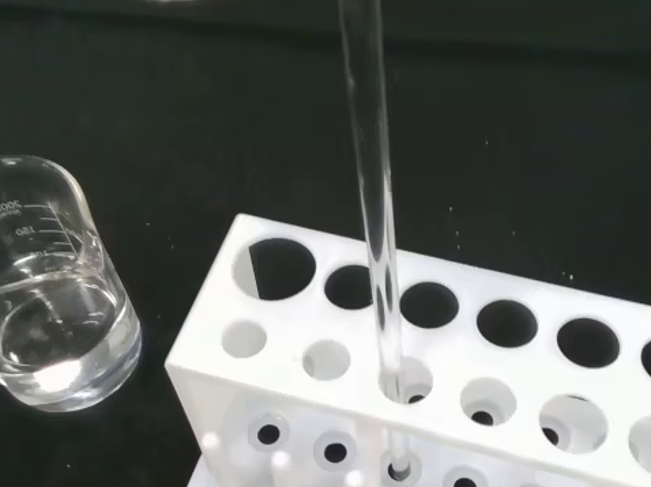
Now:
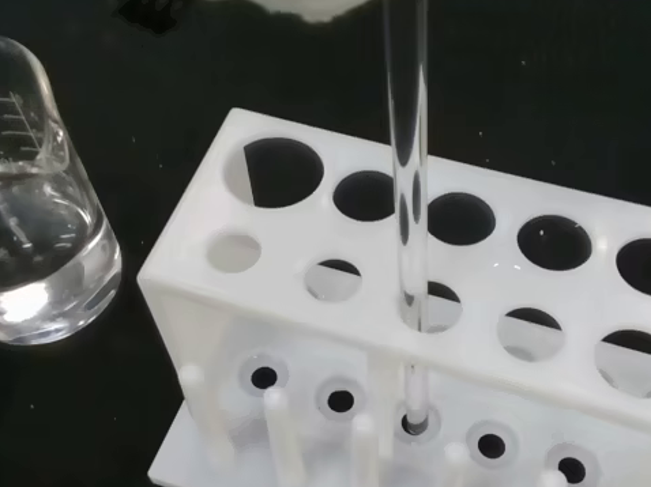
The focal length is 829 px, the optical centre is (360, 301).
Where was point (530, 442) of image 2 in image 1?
[498, 484]
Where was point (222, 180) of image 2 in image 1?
[232, 277]
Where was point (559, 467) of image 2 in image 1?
out of view
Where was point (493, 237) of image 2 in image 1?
[457, 319]
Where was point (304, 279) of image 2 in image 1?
[302, 361]
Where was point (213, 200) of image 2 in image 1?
[224, 296]
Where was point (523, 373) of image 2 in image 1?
[482, 436]
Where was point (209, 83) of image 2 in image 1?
[210, 168]
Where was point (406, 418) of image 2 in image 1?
[391, 466]
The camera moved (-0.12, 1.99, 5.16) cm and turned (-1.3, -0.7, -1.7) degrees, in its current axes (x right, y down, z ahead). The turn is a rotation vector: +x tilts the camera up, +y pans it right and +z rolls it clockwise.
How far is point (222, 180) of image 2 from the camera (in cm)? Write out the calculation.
Same point in image 1: (232, 277)
Lens distortion: small
Corrected for the turn = (232, 277) rotated by (1.3, 0.7, 1.7) degrees = (243, 255)
Shift in y = 255 - 180 = 75 px
Pixels from centre = 255 - 301 = -46 px
Depth = (focal length * move down - pixels from centre * move ahead) / shift = (829 * 1.99 - (-46) * 5.16) / 75 = (1649.71 - (-237.36)) / 75 = 1887.07 / 75 = 25.2 cm
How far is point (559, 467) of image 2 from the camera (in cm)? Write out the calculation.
Same point in image 1: out of view, so can't triangulate
Estimated depth: about 29.4 cm
